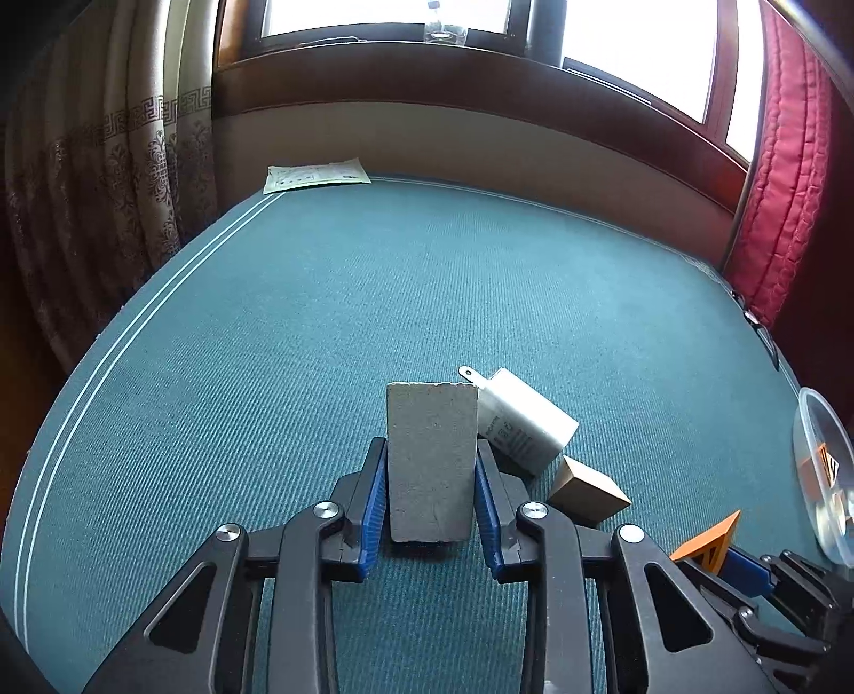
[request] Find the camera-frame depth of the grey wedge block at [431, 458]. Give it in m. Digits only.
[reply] 0.103
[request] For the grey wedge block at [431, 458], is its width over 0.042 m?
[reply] nope
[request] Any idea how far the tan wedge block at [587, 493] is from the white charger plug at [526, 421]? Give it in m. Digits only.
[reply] 0.040
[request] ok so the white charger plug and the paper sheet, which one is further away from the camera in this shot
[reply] paper sheet
